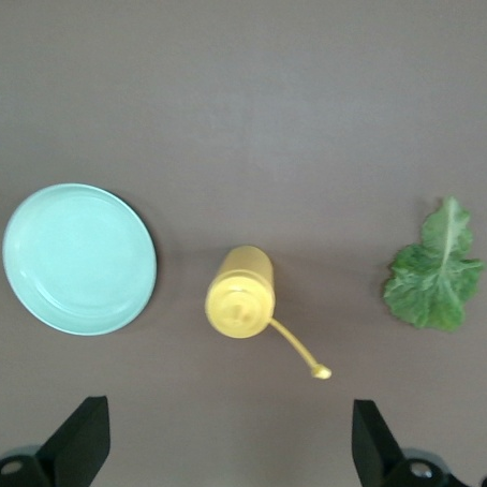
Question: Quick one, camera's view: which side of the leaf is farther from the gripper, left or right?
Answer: Right.

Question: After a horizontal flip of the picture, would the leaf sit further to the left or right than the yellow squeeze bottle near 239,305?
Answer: Left.

